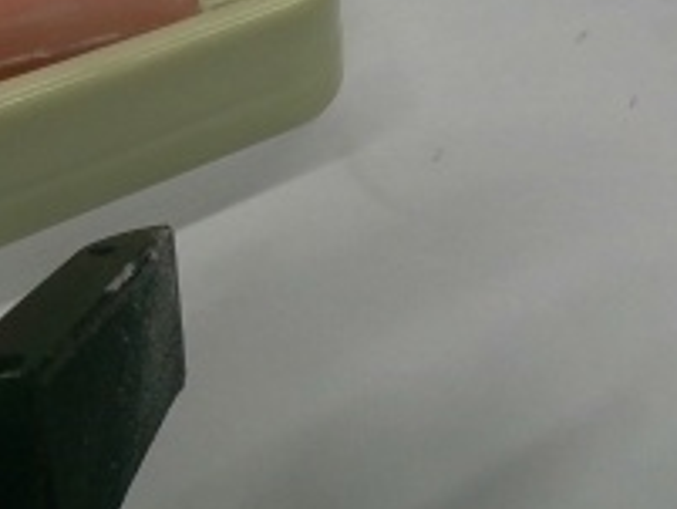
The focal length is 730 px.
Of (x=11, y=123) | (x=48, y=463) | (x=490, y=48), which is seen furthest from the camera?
(x=490, y=48)

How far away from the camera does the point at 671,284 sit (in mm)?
146

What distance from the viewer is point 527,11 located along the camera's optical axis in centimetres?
18.0

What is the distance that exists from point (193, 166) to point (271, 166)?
1.6 centimetres

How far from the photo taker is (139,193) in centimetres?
15.1

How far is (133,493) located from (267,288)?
0.043 metres

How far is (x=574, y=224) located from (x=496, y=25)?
5.8 cm

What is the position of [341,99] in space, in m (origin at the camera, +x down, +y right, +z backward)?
(-0.035, 0.001, -0.164)

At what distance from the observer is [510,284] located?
0.473 feet

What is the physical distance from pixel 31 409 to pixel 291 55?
9.5cm

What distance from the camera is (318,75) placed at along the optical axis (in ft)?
0.500

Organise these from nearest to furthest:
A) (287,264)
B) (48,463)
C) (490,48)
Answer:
1. (48,463)
2. (287,264)
3. (490,48)

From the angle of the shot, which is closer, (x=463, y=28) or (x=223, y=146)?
(x=223, y=146)

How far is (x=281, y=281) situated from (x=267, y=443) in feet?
0.101

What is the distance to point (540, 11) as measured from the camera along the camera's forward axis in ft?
0.593

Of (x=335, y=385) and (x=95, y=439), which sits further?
(x=335, y=385)

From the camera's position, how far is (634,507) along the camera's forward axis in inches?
4.94

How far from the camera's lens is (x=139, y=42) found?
5.00 inches

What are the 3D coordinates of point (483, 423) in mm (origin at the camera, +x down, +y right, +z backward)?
(30, 26, -131)

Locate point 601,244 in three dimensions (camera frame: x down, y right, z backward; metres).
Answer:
(-0.002, 0.055, -0.150)

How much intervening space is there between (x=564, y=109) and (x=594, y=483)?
0.084 metres

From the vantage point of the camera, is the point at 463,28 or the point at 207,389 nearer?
the point at 207,389

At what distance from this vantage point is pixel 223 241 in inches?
5.76
